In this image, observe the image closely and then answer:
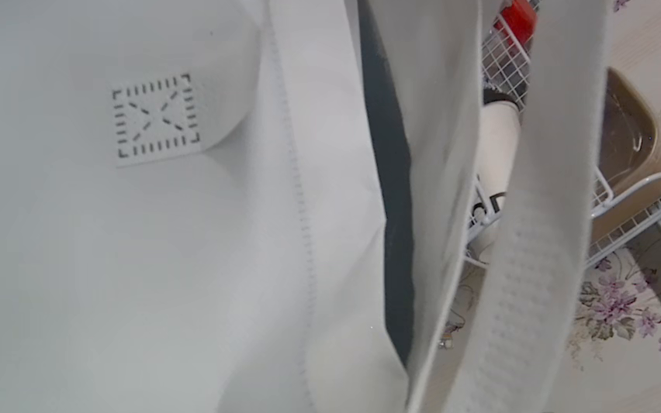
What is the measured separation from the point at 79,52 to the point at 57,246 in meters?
0.053

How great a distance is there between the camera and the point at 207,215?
5.16 inches

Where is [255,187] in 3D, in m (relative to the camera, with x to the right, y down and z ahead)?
(-0.019, -0.004, 0.134)

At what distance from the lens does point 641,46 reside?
0.601 metres

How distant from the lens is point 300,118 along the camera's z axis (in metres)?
0.141

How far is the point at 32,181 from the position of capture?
5.17 inches

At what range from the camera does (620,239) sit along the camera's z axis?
0.488m

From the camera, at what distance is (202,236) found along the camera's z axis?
12.9cm

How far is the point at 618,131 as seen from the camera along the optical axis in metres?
0.452

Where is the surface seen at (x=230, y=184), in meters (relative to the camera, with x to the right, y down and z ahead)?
(-0.025, -0.004, 0.135)

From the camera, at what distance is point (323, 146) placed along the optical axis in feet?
0.454

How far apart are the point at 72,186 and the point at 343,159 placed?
6.7cm

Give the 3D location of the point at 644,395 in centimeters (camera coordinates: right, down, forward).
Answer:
(29.6, 16.7, 46.5)

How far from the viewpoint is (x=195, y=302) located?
0.123 m

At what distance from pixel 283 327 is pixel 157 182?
0.047 metres
